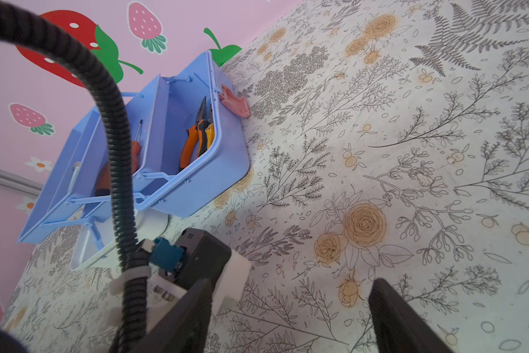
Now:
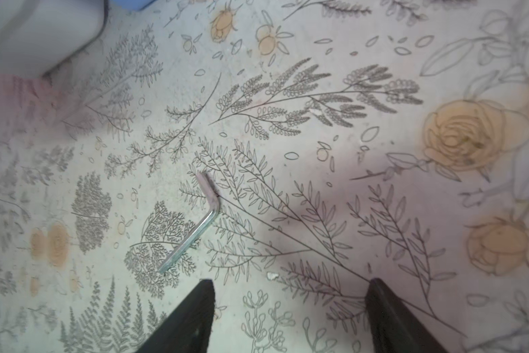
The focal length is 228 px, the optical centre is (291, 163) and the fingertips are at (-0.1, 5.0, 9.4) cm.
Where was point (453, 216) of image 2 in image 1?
[331, 284]
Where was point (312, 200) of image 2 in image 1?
[277, 296]
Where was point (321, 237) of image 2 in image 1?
[283, 316]
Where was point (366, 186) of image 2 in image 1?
[298, 281]
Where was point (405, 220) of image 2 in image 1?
[315, 292]
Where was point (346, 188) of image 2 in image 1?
[290, 284]
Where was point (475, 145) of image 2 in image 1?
[332, 250]
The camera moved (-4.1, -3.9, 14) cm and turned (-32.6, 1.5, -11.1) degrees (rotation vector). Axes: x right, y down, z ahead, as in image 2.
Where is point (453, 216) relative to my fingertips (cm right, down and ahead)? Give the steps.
In image 1: (331, 284)
Lens distortion: small
Without the rotation = (331, 284) rotated by (32.6, -1.5, 11.1) degrees = (311, 149)
Parallax in x = 311 − 453 = -142 px
Pixels from centre = 311 − 291 = 20 px
Depth = (focal length × move right − pixels from centre × move ahead) / parallax = (228 × (-4.1) − 20 × 14) / (-142) = (-934.8 − 280) / (-142) = -1214.8 / (-142) = 8.6 cm
Right of the camera = (x − centre x) × depth / focal length = (453 − 291) × 8.6 / 228 = 6.1 cm
Down from the camera = (y − centre y) × depth / focal length = (216 − 163) × 8.6 / 228 = 2.0 cm
Offset = (right, down, depth) − fingertips = (6.1, 2.0, 8.6) − (-0.1, 5.0, 9.4) = (6.2, -3.0, -0.8) cm
Would the fingertips close on that exact spot? no
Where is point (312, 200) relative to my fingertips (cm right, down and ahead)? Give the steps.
In image 1: (277, 296)
Lens distortion: small, but non-square pixels can throw off triangulation
Estimated depth ≈ 11.3 cm
Right of the camera = (x − centre x) × depth / focal length = (312 − 291) × 11.3 / 228 = 1.0 cm
Down from the camera = (y − centre y) × depth / focal length = (200 − 163) × 11.3 / 228 = 1.8 cm
Offset = (right, down, depth) − fingertips = (1.0, 1.8, 11.3) − (-0.1, 5.0, 9.4) = (1.1, -3.2, 1.9) cm
Would the fingertips close on that exact spot? no
